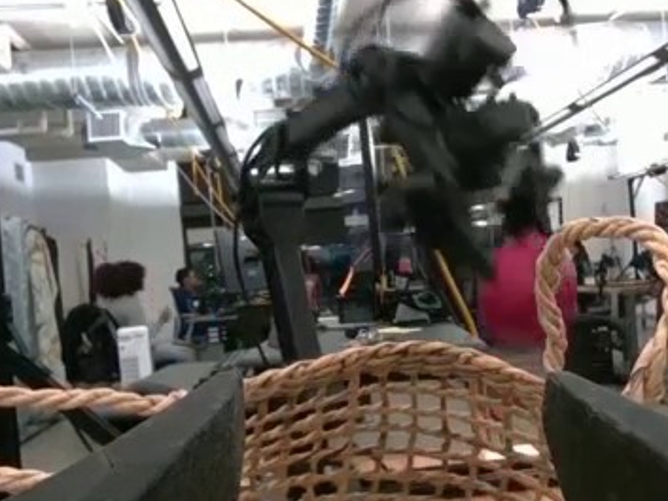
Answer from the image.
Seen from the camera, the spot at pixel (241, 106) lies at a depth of 5.02 m.
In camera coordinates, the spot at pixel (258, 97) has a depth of 5.02 m.
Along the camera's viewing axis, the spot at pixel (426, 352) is 0.41 m out.
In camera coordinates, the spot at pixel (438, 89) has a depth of 0.55 m.
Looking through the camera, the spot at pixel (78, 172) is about 5.49 m away.
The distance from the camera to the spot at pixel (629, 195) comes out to 5.32 m.
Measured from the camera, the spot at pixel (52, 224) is 5.41 m away.
